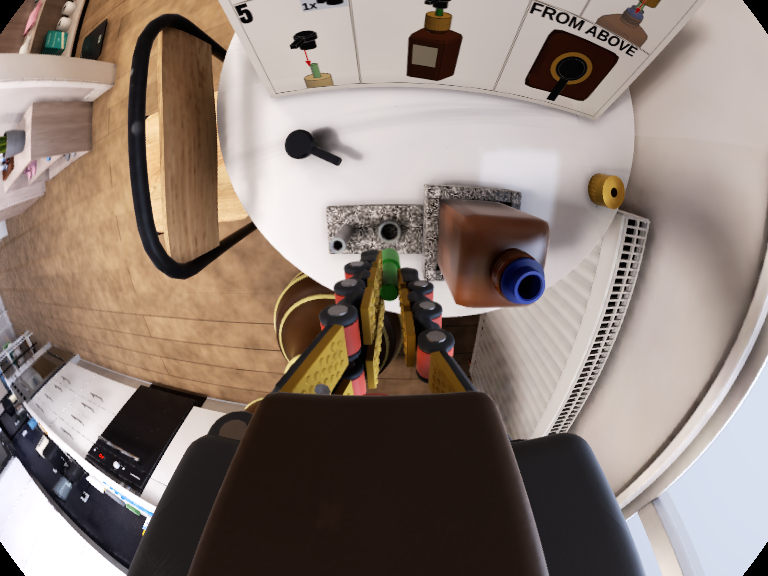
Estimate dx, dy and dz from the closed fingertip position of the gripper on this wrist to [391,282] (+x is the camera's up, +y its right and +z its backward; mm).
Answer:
(6, 1, 1)

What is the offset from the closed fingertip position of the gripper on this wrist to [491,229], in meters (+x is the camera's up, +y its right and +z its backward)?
(0.046, 0.076, -0.023)

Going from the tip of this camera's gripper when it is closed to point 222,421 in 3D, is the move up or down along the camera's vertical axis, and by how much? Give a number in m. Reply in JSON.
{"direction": "down", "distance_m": 0.029}

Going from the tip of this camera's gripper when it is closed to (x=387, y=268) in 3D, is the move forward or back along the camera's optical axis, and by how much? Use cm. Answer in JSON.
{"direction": "forward", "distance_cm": 2.1}

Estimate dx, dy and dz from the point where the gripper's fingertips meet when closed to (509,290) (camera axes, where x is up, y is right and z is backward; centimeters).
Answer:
(0.1, 8.4, -1.3)

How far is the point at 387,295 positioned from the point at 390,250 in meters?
0.06

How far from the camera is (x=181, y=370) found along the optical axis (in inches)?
56.44

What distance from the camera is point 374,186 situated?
1.015ft

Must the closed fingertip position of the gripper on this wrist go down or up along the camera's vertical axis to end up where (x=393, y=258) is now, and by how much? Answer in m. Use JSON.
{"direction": "up", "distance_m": 0.025}

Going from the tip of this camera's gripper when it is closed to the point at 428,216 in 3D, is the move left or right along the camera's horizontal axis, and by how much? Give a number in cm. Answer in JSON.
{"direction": "right", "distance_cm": 4.4}

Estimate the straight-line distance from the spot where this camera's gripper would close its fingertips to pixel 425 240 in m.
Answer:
0.15

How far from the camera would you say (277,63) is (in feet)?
0.67

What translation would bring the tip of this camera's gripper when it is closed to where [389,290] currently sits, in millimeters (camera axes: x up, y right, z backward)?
(1, -1, 2)

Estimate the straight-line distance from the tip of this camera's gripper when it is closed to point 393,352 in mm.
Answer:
925

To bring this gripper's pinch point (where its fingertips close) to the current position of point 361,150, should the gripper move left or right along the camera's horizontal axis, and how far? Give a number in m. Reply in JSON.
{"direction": "left", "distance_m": 0.030}

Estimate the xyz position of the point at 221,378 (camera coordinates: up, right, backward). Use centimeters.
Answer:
(-55.1, -99.0, -142.8)

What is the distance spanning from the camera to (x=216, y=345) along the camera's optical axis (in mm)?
1321

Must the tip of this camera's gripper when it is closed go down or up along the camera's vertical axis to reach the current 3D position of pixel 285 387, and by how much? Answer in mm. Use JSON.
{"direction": "down", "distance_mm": 23}
